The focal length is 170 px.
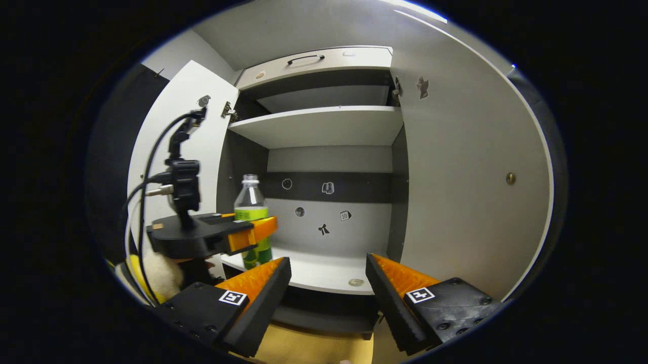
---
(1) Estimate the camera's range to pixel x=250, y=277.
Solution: Maybe 9.6 centimeters.
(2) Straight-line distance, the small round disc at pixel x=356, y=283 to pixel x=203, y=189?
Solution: Somewhere around 45.7 centimeters.
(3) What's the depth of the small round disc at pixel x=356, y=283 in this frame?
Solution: Maybe 31.6 centimeters.
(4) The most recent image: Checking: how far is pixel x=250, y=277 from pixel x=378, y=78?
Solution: Just about 53.8 centimeters.
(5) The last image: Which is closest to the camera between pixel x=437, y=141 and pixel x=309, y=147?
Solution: Pixel x=437, y=141, it seems.
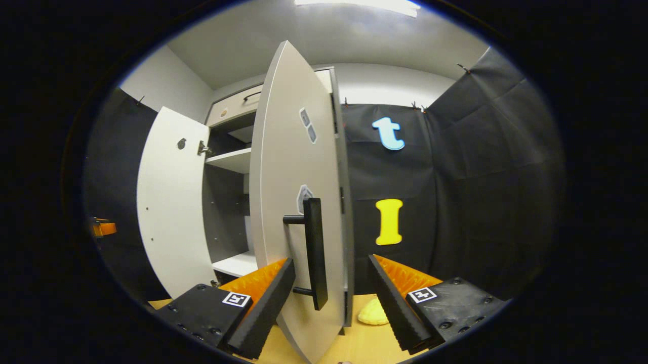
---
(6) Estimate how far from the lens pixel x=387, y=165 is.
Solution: I'd say 94.7 centimeters.
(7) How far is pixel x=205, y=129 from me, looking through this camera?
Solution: The depth is 45.8 centimeters.
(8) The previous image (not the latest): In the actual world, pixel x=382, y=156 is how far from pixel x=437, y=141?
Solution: Straight line: 36.3 centimeters.
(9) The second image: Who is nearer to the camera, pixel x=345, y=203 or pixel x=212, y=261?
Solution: Pixel x=345, y=203 is nearer the lens.
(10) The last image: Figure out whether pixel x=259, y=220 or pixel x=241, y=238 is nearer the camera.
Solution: Closer: pixel x=259, y=220
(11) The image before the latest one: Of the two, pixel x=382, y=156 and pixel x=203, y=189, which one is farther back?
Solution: Pixel x=382, y=156 lies farther out.
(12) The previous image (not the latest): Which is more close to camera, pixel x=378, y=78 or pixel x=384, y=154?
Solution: The nearer one is pixel x=378, y=78.
